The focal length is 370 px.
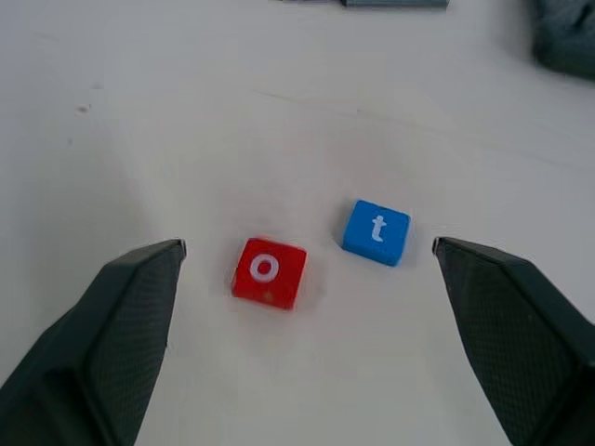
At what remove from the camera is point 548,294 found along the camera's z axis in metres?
0.066

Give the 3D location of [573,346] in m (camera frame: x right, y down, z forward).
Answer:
(0.044, 0.019, 0.057)

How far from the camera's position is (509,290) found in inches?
2.75

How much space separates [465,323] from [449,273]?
0.014 meters

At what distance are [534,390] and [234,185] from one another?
0.625 feet

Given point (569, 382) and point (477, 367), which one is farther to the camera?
point (477, 367)

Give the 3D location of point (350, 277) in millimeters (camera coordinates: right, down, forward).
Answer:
(31, 29, 194)

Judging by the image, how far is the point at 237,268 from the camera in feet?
0.598

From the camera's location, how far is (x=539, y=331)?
6.2 cm

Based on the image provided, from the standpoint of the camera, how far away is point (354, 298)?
0.617 feet

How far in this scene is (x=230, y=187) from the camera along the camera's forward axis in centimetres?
22.8

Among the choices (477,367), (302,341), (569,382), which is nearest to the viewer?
(569,382)

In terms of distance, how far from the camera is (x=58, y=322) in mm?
62

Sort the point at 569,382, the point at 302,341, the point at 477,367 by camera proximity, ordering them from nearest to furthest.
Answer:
the point at 569,382
the point at 477,367
the point at 302,341

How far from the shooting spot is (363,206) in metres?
0.207

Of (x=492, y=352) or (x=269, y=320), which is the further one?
(x=269, y=320)

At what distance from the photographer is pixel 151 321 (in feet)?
0.257

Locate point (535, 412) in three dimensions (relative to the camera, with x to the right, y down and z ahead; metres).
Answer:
(0.042, 0.033, 0.063)

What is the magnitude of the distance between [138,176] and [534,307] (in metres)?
0.225

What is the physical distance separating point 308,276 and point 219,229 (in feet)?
0.186

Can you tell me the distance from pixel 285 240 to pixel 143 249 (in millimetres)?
118

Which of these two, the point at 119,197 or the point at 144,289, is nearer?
the point at 144,289

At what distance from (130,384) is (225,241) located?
13.7 centimetres
